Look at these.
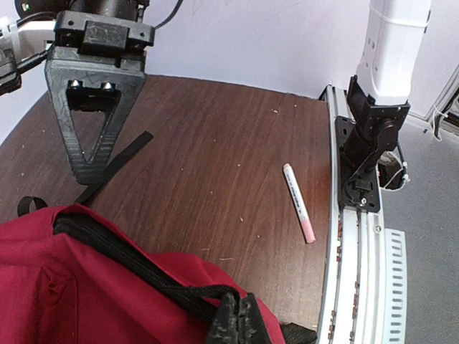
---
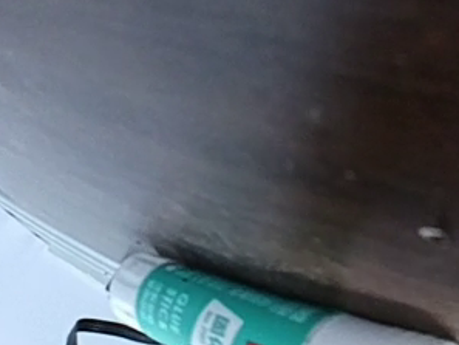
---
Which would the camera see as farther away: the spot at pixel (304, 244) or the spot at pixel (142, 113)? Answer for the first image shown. Looks like the spot at pixel (142, 113).
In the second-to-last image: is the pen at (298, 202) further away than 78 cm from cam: no
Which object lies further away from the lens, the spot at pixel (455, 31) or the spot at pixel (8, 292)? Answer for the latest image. I think the spot at pixel (8, 292).
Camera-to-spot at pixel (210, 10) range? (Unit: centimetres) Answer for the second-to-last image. Looks like 41.1 cm.
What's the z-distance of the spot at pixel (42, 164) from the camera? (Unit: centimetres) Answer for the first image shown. Depth: 35.2 cm.
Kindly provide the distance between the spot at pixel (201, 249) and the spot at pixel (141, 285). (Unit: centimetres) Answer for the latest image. Approximately 1.7 cm.
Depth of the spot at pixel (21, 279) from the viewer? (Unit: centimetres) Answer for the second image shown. Around 34.1 cm.
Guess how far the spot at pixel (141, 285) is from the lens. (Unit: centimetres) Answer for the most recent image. It's 11.3 cm away.
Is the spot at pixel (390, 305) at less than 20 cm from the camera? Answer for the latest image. yes
